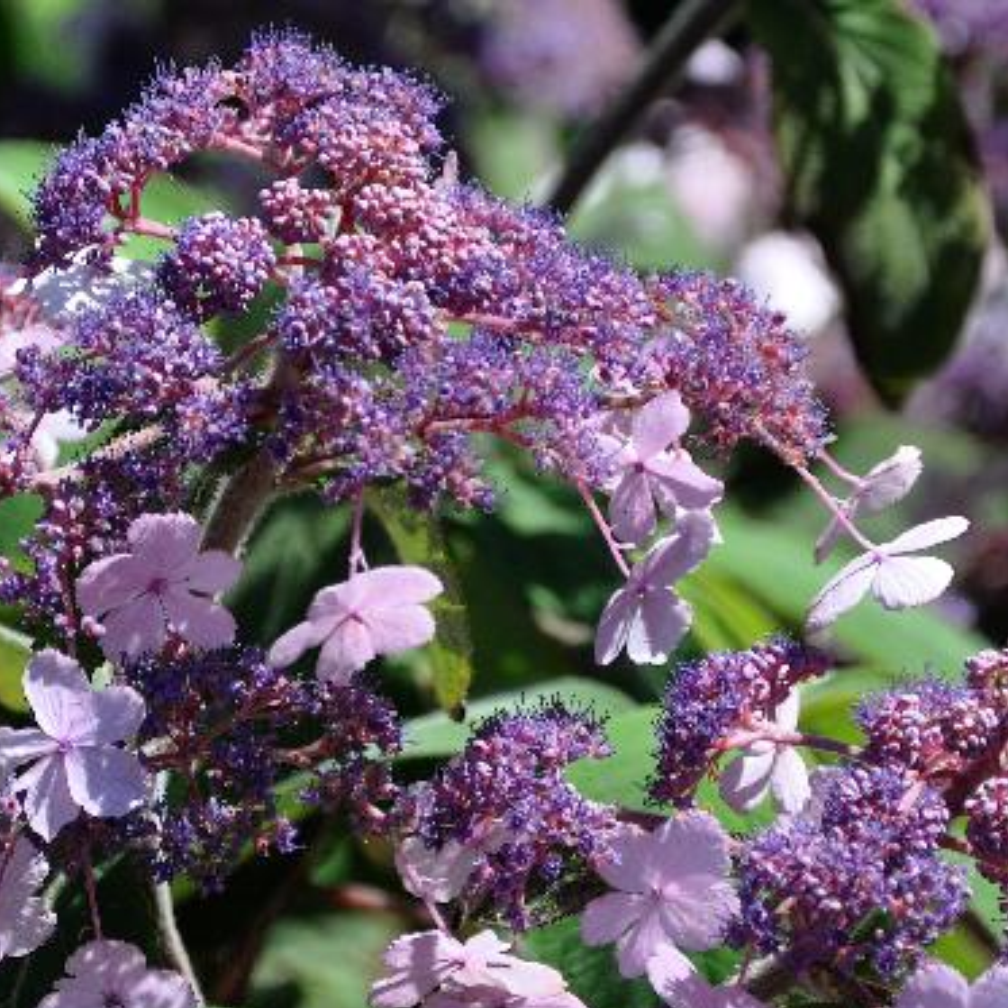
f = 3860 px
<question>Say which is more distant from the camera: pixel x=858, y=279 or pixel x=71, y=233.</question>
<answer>Pixel x=858, y=279.</answer>
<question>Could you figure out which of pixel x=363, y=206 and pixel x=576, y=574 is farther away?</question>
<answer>Pixel x=576, y=574.</answer>
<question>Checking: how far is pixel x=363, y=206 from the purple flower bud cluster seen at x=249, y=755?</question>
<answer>About 3.6 in.</answer>
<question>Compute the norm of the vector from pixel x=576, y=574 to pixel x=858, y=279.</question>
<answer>About 3.7 in.</answer>
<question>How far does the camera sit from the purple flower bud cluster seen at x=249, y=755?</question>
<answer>About 23.8 in.</answer>
